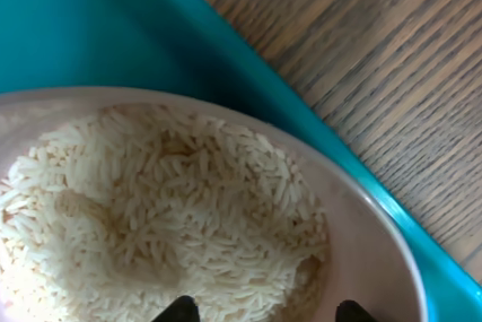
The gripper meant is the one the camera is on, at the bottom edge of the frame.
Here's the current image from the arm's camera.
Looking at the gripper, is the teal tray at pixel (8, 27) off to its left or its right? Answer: Left
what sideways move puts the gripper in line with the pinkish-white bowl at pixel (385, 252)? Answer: Right: 3.1 cm
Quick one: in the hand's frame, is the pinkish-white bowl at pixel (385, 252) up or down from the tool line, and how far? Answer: Up: 1.6 cm
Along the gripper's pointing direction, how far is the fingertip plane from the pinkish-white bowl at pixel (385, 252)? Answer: 0.6 cm
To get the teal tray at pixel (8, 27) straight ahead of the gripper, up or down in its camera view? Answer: Up
